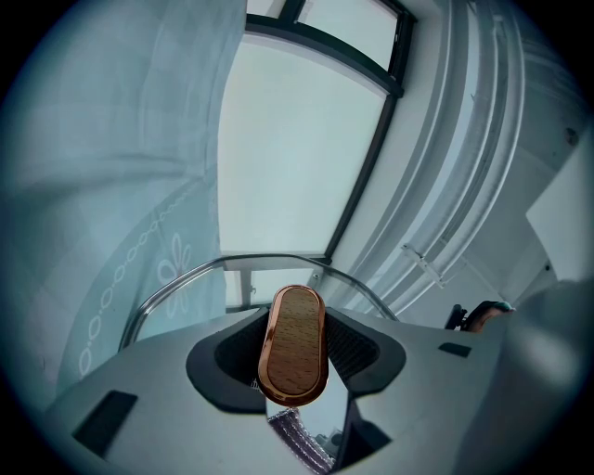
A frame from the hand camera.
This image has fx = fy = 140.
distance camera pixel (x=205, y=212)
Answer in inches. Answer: 16.0
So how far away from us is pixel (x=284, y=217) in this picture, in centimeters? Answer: 111.8
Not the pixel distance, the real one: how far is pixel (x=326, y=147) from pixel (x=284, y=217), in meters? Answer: 0.617
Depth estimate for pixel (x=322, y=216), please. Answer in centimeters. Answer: 123.1
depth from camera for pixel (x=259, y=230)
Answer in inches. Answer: 44.0
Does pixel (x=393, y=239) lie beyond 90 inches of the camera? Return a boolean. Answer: False
